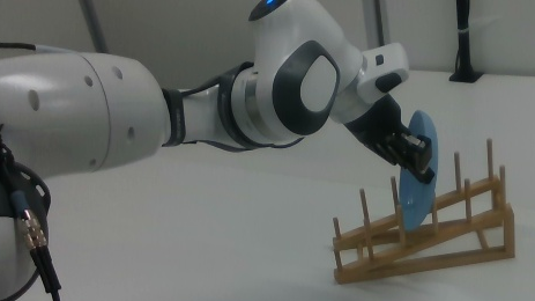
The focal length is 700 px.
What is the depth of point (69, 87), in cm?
59.5
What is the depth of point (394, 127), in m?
0.95
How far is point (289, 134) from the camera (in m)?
0.82
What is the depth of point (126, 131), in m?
0.63
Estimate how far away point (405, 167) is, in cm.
103.1
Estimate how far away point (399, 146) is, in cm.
97.4
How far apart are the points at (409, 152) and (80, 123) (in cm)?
50.7
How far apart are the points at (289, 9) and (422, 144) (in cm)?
25.8
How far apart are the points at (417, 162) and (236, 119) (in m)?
0.27
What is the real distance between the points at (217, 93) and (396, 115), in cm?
24.1
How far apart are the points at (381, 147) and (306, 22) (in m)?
0.23
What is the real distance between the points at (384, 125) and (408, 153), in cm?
8.1
